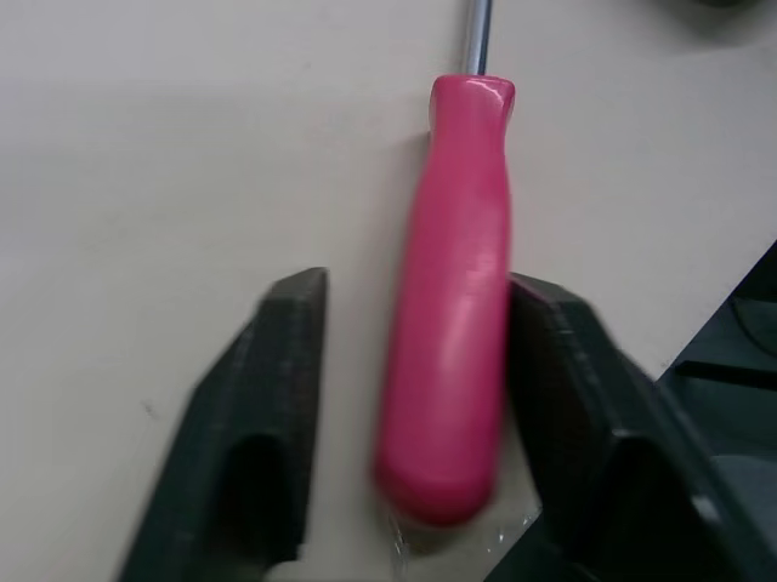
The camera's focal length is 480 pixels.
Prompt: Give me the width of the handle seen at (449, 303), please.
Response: ~0.8 in

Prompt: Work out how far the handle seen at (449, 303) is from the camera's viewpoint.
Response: ~3.3 in

